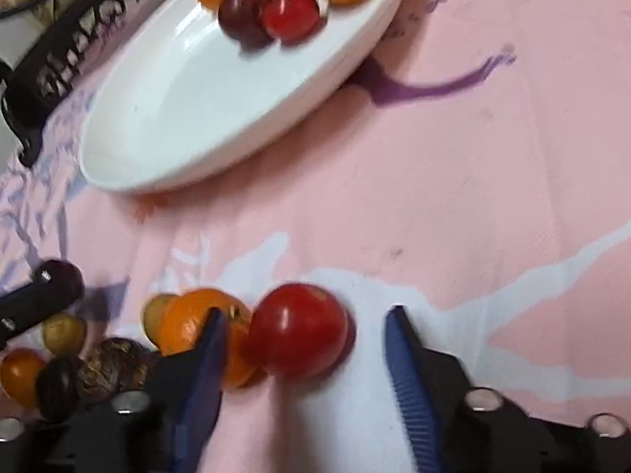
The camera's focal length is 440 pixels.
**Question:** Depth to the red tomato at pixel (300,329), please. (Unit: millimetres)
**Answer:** 123 millimeters

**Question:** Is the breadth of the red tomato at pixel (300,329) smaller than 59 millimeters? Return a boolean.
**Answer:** True

